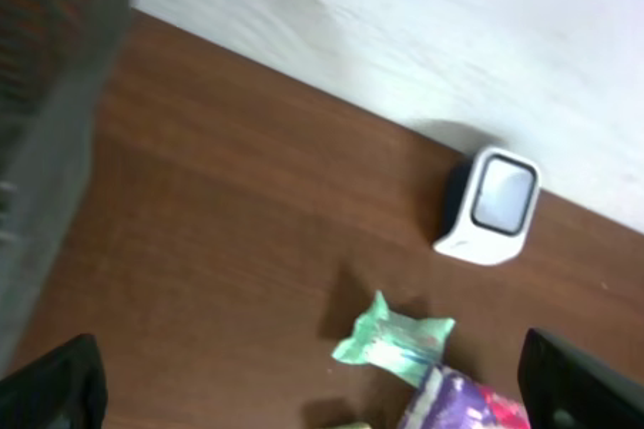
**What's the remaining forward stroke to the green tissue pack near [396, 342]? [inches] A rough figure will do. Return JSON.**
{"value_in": 11}

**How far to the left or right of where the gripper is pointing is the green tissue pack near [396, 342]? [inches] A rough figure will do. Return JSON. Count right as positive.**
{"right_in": 3}

